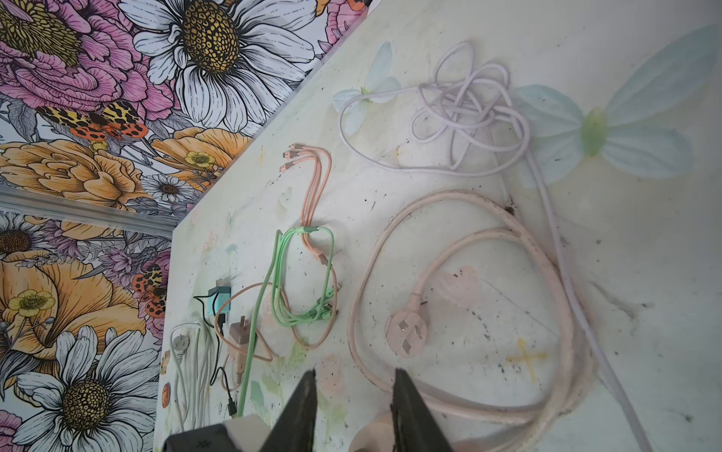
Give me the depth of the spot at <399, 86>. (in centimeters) Approx. 29.7 cm.
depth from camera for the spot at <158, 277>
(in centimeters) Approx. 78.9 cm.
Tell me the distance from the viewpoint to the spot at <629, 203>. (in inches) Approx. 6.2 in.
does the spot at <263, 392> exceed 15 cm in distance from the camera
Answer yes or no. Yes.
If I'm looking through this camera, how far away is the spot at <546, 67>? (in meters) Approx. 0.200 m.
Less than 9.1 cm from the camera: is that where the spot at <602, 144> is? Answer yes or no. No.
